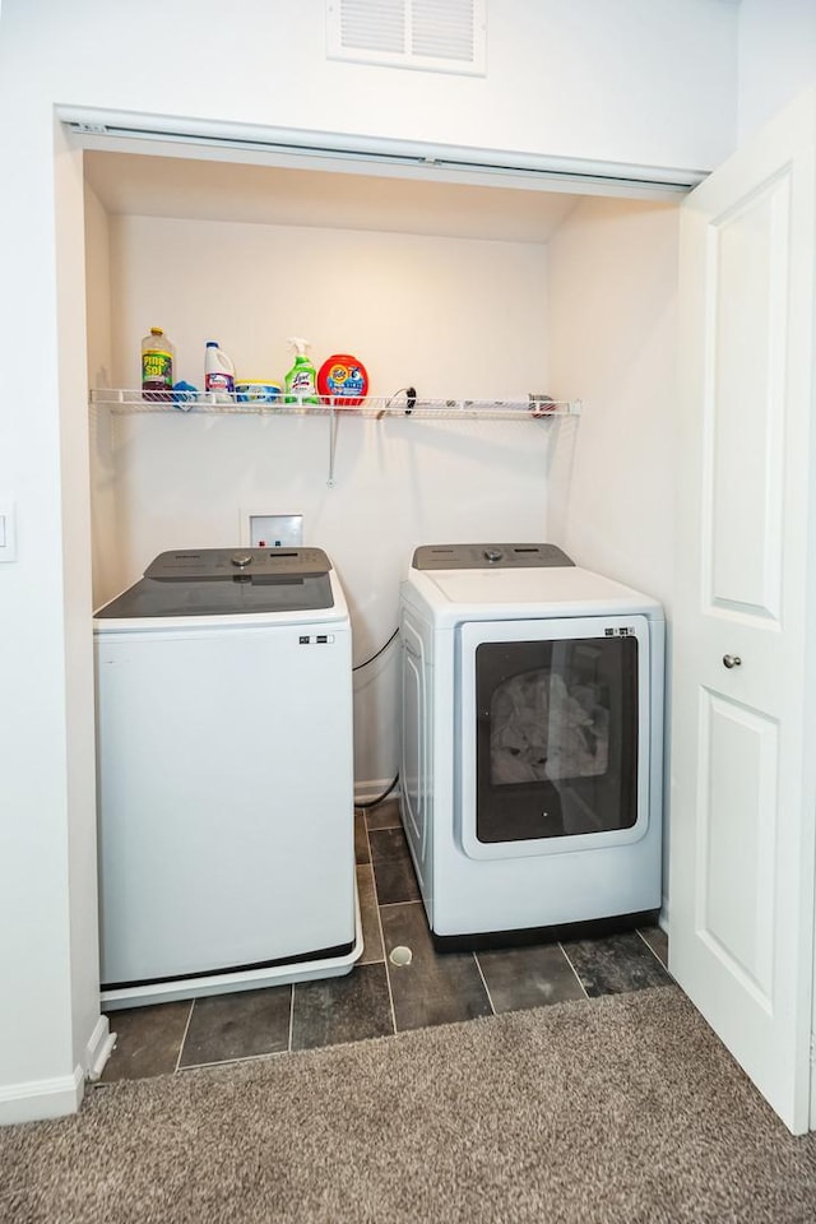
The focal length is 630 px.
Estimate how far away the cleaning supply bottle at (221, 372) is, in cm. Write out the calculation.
Edge pixels: (215, 341), (217, 403)
True span ~ 22.1 cm
Apparent span = sqrt((217 - 215)**2 + (403 - 341)**2) = 62 px
Depth = focal length * true span / apparent span = 630 * 22.1 / 62 = 224.6 cm
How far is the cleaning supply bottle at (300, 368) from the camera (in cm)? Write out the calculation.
Edge pixels: (300, 339), (300, 404)
True span ~ 23.9 cm
Apparent span = 404 - 339 = 65 px
Depth = focal length * true span / apparent span = 630 * 23.9 / 65 = 231.6 cm
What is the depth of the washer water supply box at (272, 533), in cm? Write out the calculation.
Edge pixels: (249, 531), (303, 531)
True span ~ 22.0 cm
Apparent span = 303 - 249 = 54 px
Depth = focal length * true span / apparent span = 630 * 22.0 / 54 = 256.7 cm
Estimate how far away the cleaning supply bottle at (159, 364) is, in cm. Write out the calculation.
Edge pixels: (156, 327), (158, 401)
True span ~ 25.6 cm
Apparent span = sqrt((158 - 156)**2 + (401 - 327)**2) = 74 px
Depth = focal length * true span / apparent span = 630 * 25.6 / 74 = 217.9 cm
